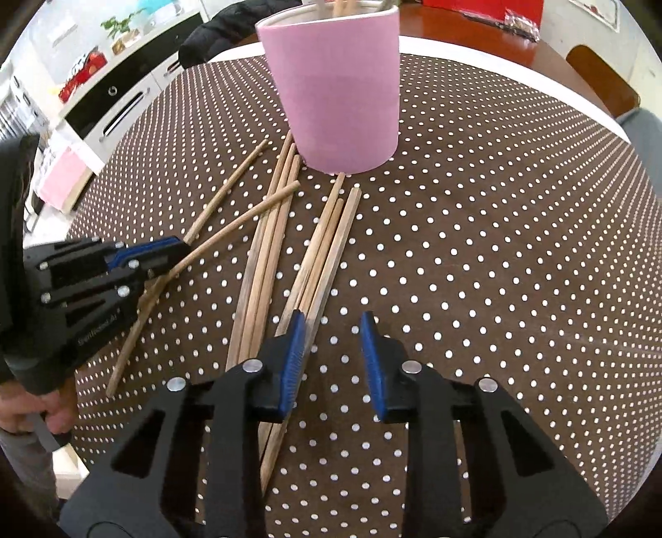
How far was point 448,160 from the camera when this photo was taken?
163 mm

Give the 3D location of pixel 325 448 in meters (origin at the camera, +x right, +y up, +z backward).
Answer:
(-0.004, -0.097, -0.102)

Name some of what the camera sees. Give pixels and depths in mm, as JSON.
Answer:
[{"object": "dotted tablecloth", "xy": [497, 248], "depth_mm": 132}]

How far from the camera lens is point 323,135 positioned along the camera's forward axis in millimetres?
148

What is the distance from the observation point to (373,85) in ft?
0.366

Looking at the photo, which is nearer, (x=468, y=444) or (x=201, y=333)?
(x=468, y=444)

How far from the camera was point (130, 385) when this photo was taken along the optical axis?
0.125 meters

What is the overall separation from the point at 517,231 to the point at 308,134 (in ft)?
0.496

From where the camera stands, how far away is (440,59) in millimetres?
238

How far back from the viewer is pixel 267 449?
10.3 cm

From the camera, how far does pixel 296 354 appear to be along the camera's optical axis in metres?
0.093

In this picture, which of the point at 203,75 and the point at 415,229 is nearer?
the point at 415,229

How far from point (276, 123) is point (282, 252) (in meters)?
0.133

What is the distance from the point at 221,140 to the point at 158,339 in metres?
0.183

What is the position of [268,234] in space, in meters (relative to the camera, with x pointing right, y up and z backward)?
(-0.040, 0.014, -0.155)

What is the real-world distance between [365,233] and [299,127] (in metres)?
0.083

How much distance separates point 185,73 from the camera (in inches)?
13.48

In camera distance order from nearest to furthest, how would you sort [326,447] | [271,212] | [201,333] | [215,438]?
[215,438]
[326,447]
[201,333]
[271,212]
